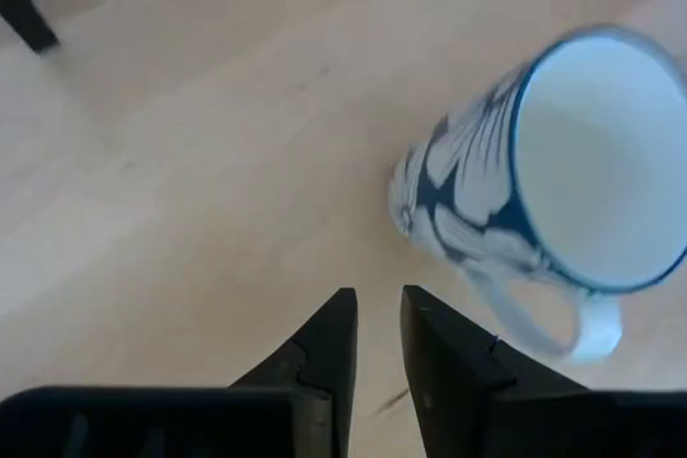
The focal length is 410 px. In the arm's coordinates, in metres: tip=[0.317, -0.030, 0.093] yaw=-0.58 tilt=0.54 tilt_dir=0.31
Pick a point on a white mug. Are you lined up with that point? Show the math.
White mug: pixel (571, 121)
Going straight down, the gripper lands at: (279, 284)
Gap right in the picture: about 0.076 m
Gap up in the picture: about 0.058 m
Picture right, in the arm's axes = (cos(yaw), sin(yaw)) = (cos(-0.58), sin(-0.58)) = (0.836, -0.548)
Picture up, in the arm's axes = (-sin(yaw), cos(yaw)) = (0.548, 0.836)
Move = gap right * picture right + gap up * picture up = 0.076 * (0.836, -0.548) + 0.058 * (0.548, 0.836) = (0.095, 0.007) m
Goal = tip + move = (0.317, -0.030) + (0.095, 0.007) = (0.412, -0.023) m
Length of the move = sqrt(0.095^2 + 0.007^2) = 0.095 m
Lined up (within 0.02 m)? 0.095 >= 0.02, so no
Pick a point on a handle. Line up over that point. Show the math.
Handle: pixel (597, 336)
Going straight down, the gripper lands at: (279, 284)
Gap right in the picture: about 0.086 m
Gap up in the picture: about -0.015 m
Picture right, in the arm's axes = (cos(yaw), sin(yaw)) = (cos(-0.58), sin(-0.58)) = (0.836, -0.548)
Picture up, in the arm's axes = (-sin(yaw), cos(yaw)) = (0.548, 0.836)
Move = gap right * picture right + gap up * picture up = 0.086 * (0.836, -0.548) + (-0.015) * (0.548, 0.836) = (0.064, -0.060) m
Goal = tip + move = (0.317, -0.030) + (0.064, -0.060) = (0.381, -0.090) m
Length of the move = sqrt(0.064^2 + (-0.060)^2) = 0.088 m
Lined up already (within 0.02 m)? 0.088 >= 0.02, so no
